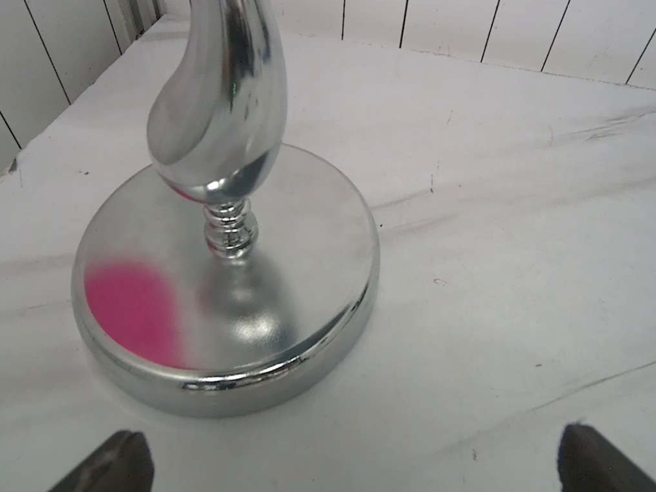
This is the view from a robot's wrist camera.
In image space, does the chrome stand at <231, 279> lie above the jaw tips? Yes.
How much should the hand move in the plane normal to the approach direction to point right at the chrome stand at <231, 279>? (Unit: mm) Go 46 mm to the left and 32 mm down.
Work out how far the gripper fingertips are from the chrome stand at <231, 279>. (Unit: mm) That's about 112 mm.
